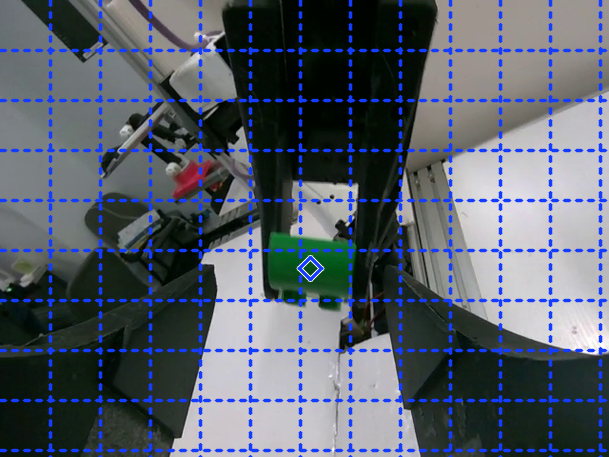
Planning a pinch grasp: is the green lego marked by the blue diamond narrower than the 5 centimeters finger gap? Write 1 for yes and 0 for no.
1
